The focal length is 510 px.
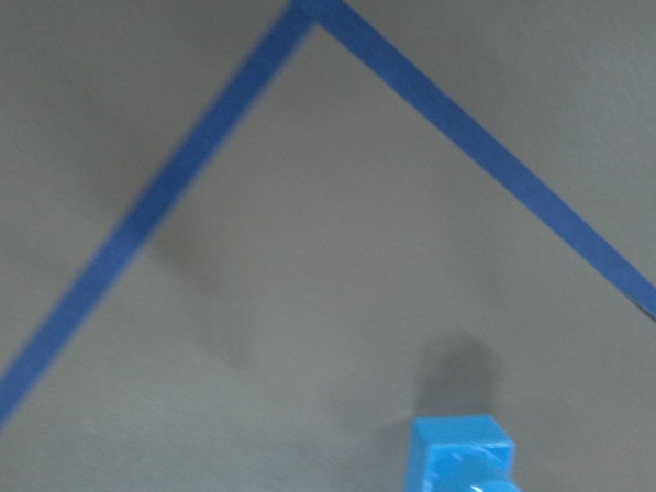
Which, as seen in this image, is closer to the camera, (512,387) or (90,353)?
(90,353)

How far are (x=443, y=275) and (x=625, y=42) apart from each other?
0.317 feet

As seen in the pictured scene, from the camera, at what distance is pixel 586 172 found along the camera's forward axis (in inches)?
6.88

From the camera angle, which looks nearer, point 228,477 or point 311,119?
point 311,119

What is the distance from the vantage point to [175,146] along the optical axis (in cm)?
15.2

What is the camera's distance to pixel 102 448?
0.562ft

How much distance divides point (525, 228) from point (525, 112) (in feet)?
0.128

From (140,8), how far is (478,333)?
0.149 meters

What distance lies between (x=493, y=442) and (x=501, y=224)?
0.073 meters

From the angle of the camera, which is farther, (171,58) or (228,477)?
(228,477)

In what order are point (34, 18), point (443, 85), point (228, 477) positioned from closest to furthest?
1. point (34, 18)
2. point (443, 85)
3. point (228, 477)

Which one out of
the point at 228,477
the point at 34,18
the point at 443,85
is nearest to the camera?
the point at 34,18

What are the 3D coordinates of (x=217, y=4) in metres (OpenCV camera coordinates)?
(-0.031, -0.068, 0.144)

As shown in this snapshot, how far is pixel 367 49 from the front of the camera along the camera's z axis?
0.505 feet

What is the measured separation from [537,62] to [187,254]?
0.127m

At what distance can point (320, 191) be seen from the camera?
0.162m

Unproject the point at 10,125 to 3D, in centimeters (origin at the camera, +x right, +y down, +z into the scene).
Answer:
(-8.9, -3.4, 14.3)

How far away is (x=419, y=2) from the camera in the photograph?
0.152 metres

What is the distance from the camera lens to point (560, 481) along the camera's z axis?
0.204 m

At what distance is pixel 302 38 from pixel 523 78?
7.2 centimetres

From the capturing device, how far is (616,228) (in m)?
0.182

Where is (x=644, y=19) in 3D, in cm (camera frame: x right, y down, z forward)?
(10.3, -7.4, 16.5)

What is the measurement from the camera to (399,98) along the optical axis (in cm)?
15.9
